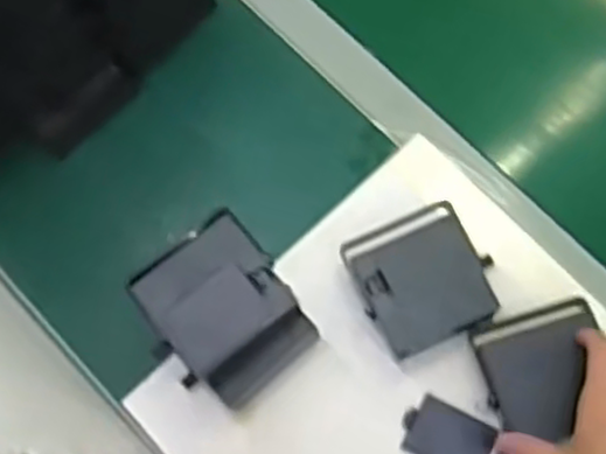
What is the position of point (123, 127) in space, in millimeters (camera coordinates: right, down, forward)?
(-149, -83, 713)

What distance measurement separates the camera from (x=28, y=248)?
70.0 cm

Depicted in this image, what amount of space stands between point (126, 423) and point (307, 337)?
14.8 centimetres

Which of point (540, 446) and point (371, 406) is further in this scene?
point (371, 406)

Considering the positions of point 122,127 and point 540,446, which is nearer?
point 540,446

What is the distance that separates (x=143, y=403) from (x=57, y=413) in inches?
4.36

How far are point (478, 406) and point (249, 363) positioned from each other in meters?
0.17

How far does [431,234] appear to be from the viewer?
0.62 m

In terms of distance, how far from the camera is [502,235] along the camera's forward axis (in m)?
0.64

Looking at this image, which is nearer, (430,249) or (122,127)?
(430,249)

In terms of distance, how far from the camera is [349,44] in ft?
2.37

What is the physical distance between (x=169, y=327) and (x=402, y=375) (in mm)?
177

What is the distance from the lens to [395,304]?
62.2 cm

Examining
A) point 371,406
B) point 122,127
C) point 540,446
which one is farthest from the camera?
point 122,127

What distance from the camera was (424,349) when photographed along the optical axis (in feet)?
2.05

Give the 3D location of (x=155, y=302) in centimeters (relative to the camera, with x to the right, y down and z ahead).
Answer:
(-9.9, 5.2, 57.8)

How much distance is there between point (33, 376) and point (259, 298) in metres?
0.15

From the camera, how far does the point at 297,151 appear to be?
701 millimetres

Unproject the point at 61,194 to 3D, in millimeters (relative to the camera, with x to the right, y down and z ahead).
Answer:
(-198, -27, 706)

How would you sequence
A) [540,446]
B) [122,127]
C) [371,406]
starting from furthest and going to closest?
[122,127] > [371,406] > [540,446]

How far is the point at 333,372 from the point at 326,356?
1.3cm

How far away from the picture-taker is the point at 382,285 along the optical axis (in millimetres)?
605

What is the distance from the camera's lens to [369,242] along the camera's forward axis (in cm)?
61.9
